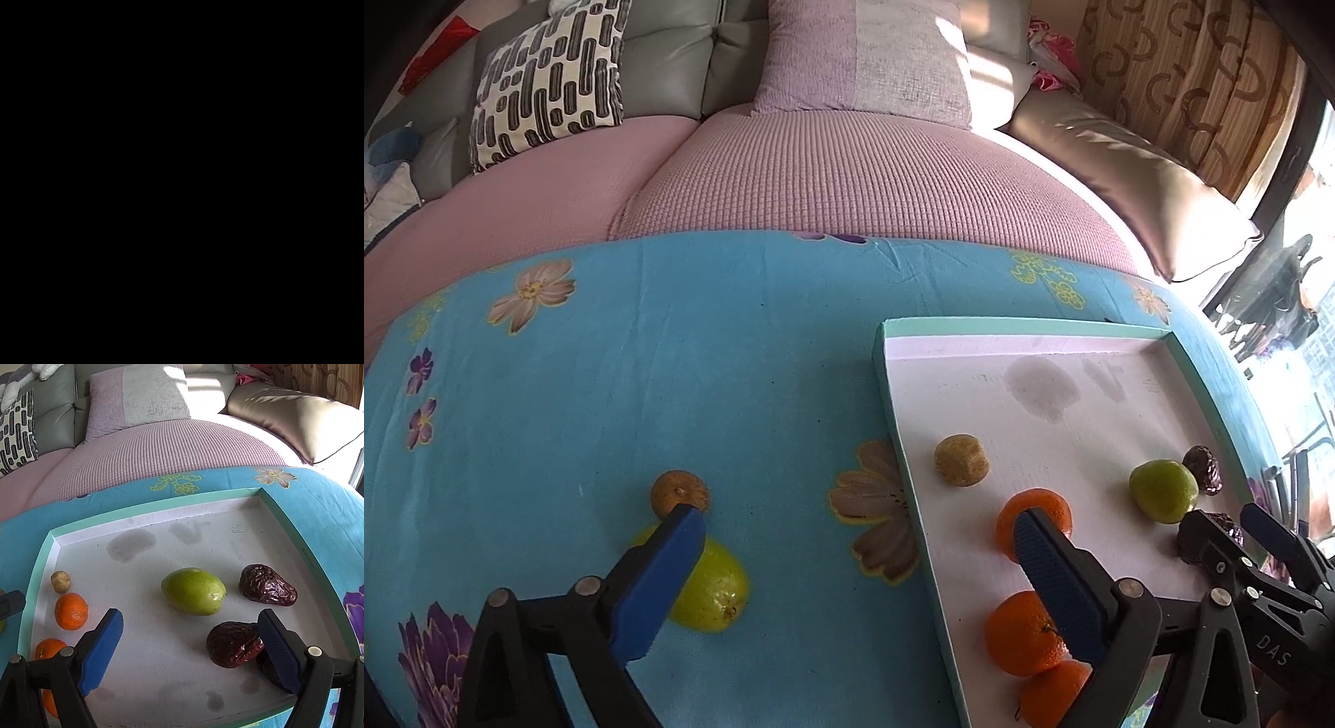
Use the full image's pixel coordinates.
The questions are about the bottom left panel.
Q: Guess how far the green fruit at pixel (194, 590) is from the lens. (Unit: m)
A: 0.14 metres.
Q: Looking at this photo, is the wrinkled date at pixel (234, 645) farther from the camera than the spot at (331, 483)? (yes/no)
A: No
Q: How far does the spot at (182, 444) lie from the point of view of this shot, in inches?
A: The depth is 16 inches.
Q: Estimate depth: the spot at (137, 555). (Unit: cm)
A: 22 centimetres, roughly.
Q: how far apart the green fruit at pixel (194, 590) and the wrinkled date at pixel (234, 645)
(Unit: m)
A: Just about 0.05 metres.
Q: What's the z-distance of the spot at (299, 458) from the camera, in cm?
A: That's 39 centimetres.
